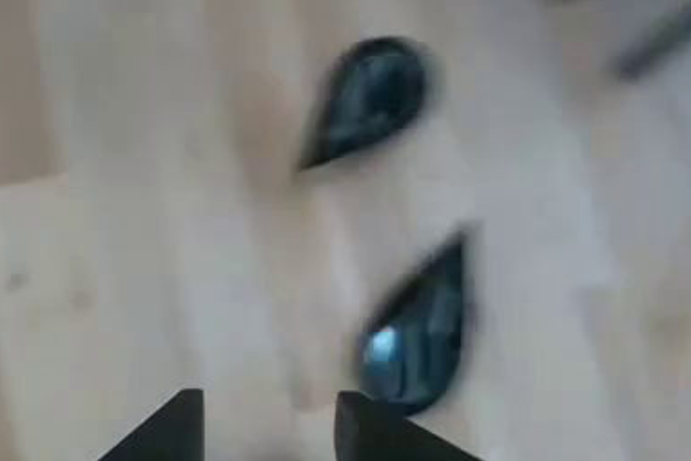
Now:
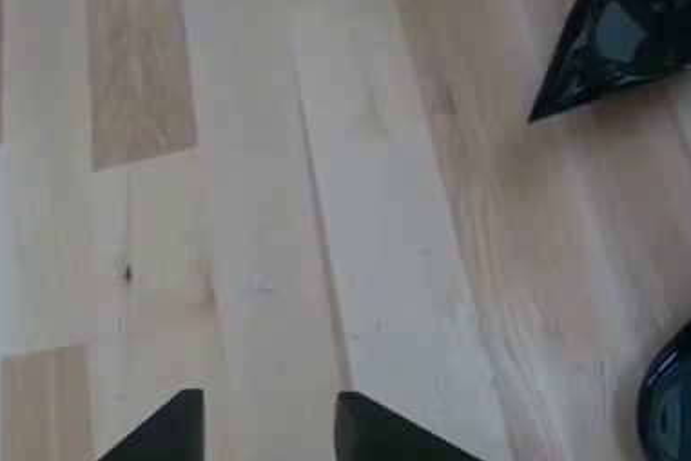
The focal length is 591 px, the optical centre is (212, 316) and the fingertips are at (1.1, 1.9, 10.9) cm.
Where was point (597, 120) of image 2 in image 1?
[337, 170]
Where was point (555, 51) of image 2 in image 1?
[312, 116]
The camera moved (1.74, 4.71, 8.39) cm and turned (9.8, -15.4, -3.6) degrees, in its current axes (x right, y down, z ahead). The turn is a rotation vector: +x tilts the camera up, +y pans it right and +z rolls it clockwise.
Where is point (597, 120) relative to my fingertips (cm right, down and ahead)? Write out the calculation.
In image 1: (337, 170)
Lens distortion: small
With the camera's turn undone = (337, 170) rotated by (-9.8, 15.4, 3.6) degrees = (518, 279)
Shift in y = 279 − 120 = 159 px
Pixels from centre = 279 − 316 = -37 px
Depth = (focal length × move down − pixels from centre × move ahead) / shift = (591 × 4.71 − (-37) × 8.39) / 159 = (2783.61 − (-310.43)) / 159 = 3094.04 / 159 = 19.5 cm
Right of the camera ≈ 12.9 cm
Down from the camera ≈ -6.5 cm
Offset = (right, down, depth) − fingertips = (12.9, -6.5, 19.5) − (1.1, 1.9, 10.9) = (11.8, -8.4, 8.6) cm
Is that point where the fingertips would close? no
